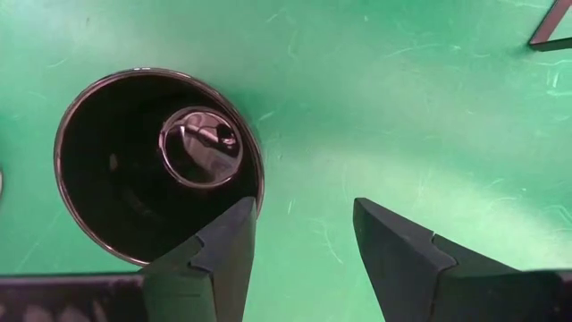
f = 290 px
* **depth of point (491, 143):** 231 mm
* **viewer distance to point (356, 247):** 255 mm
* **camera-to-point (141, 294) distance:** 33 mm
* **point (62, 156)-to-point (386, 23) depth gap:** 52 mm
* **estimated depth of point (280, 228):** 252 mm
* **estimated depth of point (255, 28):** 213 mm
